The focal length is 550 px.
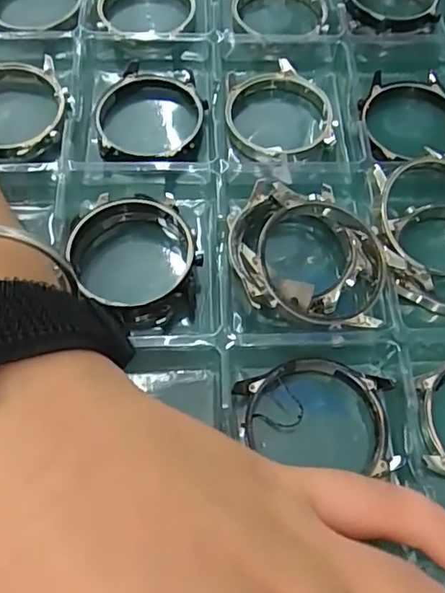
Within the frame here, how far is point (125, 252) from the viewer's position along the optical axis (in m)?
0.234

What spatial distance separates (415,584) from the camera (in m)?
0.130

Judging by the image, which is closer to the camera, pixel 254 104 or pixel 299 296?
pixel 299 296

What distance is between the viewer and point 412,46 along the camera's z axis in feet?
0.842

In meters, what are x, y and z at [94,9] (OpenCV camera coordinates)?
(-0.060, -0.135, 0.260)

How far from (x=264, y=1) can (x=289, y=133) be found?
90mm

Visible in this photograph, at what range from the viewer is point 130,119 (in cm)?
25.6

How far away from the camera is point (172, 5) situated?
279 mm

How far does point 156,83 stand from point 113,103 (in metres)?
0.021

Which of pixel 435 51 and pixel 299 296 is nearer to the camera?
pixel 299 296

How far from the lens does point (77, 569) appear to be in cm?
10.1

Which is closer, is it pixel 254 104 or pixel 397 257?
pixel 397 257

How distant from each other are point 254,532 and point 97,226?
5.27 inches

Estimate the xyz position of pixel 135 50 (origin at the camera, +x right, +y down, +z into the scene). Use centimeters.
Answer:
(-4.0, -11.4, 25.5)

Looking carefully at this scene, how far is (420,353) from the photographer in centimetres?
19.5

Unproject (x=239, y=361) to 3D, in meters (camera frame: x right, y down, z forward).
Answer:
(0.006, 0.023, 0.195)

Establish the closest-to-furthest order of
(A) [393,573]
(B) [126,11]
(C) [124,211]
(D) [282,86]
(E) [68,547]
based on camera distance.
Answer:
1. (E) [68,547]
2. (A) [393,573]
3. (C) [124,211]
4. (D) [282,86]
5. (B) [126,11]

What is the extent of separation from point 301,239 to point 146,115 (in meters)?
0.095

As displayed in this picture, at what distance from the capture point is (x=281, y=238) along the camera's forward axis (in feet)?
0.763

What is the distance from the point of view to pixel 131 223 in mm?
219

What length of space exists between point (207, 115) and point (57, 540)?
7.31 inches

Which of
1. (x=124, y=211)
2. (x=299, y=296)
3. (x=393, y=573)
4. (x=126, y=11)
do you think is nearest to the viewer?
(x=393, y=573)

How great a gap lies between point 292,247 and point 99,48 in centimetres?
12.8
